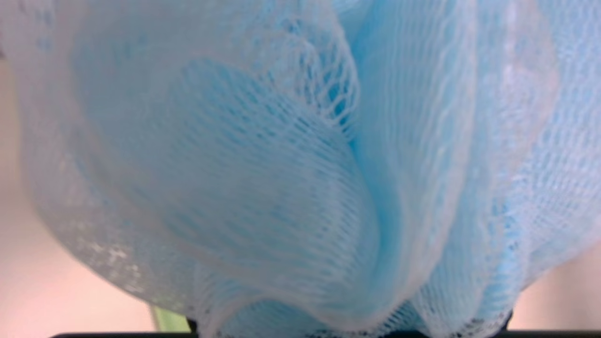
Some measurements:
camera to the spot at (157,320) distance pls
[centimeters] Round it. 20
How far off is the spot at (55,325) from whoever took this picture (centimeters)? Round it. 19
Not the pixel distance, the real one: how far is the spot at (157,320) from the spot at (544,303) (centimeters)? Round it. 36
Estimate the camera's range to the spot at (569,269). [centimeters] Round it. 31
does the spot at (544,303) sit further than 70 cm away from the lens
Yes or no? No
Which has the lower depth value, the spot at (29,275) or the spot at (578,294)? spot at (29,275)
